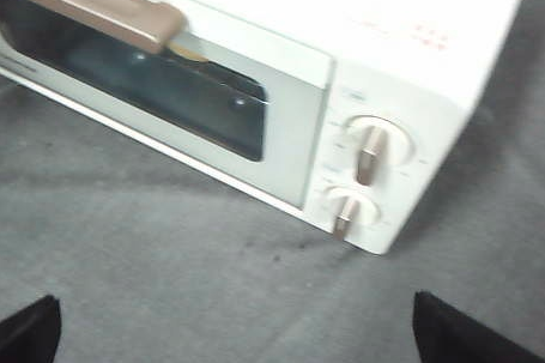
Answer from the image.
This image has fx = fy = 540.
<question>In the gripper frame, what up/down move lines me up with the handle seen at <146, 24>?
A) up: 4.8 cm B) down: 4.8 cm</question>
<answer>A</answer>
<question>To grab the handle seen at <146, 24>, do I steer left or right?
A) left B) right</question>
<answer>A</answer>
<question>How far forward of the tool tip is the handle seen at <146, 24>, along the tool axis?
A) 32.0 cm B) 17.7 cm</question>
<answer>B</answer>
